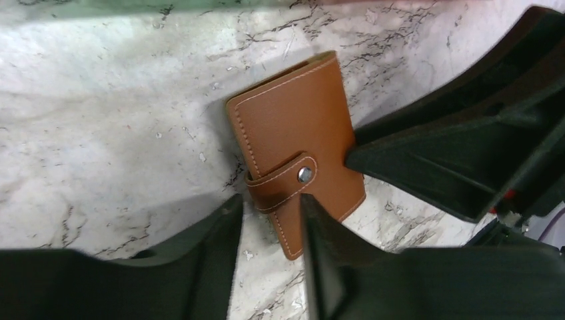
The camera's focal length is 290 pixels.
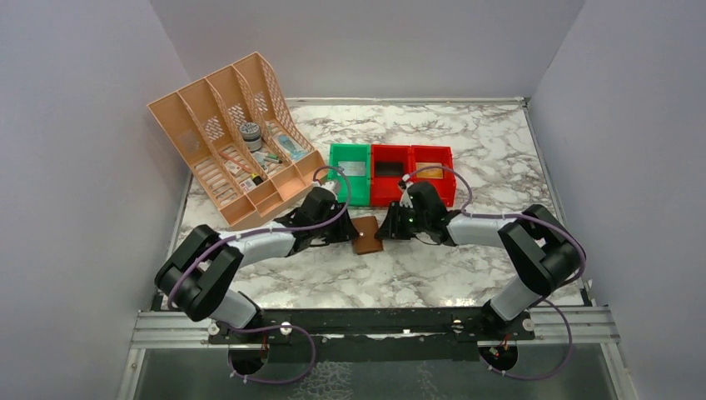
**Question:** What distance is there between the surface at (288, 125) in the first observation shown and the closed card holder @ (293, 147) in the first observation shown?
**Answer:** 1.3 centimeters

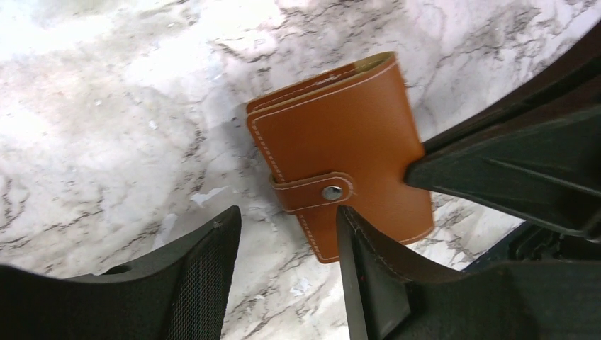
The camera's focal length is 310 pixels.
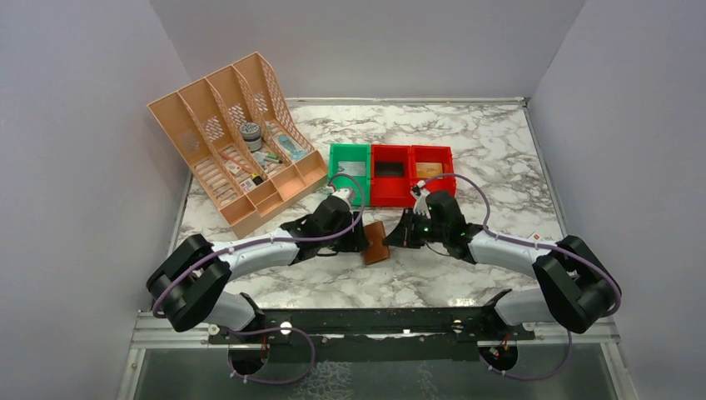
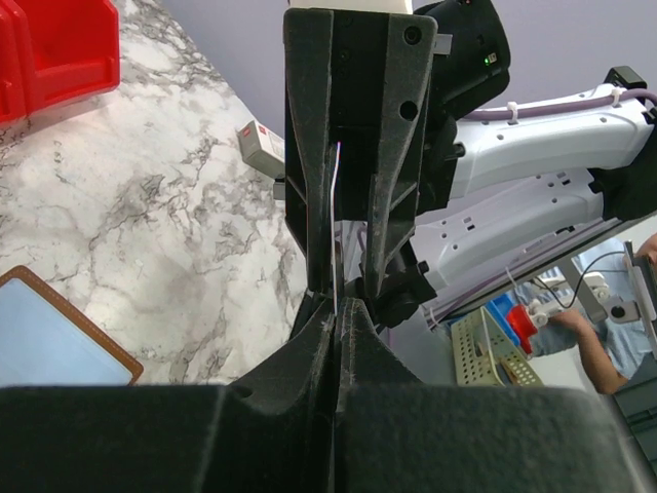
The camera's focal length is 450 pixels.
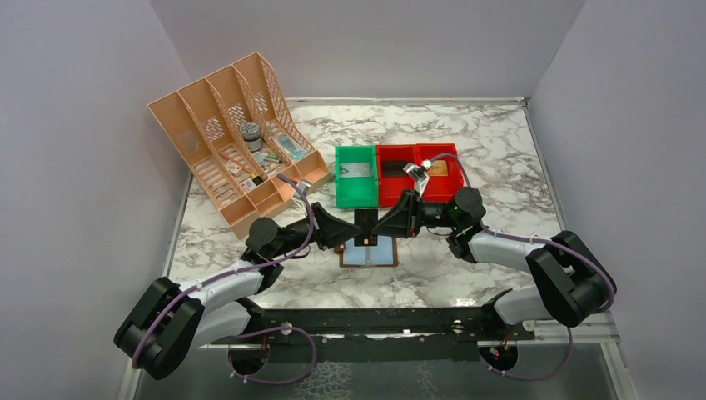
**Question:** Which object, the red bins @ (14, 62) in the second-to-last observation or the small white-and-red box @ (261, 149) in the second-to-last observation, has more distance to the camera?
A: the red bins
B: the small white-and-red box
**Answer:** B: the small white-and-red box

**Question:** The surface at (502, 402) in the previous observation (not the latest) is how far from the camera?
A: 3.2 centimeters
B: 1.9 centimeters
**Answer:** A: 3.2 centimeters

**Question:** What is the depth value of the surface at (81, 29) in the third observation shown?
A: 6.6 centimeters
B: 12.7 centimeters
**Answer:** B: 12.7 centimeters

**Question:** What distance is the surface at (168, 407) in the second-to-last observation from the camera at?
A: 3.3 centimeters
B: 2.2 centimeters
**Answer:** A: 3.3 centimeters

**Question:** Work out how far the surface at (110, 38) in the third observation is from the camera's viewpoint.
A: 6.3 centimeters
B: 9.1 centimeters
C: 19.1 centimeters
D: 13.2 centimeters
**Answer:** D: 13.2 centimeters

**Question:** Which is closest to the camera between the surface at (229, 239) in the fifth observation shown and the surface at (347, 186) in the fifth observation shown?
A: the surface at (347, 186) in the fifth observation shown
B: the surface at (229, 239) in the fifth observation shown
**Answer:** A: the surface at (347, 186) in the fifth observation shown

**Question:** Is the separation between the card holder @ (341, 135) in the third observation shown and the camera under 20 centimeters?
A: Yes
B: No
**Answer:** A: Yes

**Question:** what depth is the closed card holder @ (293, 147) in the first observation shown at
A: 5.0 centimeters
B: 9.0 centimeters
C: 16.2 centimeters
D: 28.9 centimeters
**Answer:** C: 16.2 centimeters

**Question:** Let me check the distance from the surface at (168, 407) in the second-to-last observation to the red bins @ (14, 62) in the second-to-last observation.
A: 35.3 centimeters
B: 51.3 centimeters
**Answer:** A: 35.3 centimeters

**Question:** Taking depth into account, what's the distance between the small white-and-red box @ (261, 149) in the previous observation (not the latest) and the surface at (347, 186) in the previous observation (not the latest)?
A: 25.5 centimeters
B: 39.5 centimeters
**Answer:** B: 39.5 centimeters

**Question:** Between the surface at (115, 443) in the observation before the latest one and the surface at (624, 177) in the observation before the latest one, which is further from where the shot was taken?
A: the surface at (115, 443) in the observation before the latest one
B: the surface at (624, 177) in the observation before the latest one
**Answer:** B: the surface at (624, 177) in the observation before the latest one

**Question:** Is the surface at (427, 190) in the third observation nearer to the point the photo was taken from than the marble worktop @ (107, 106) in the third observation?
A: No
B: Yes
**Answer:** A: No

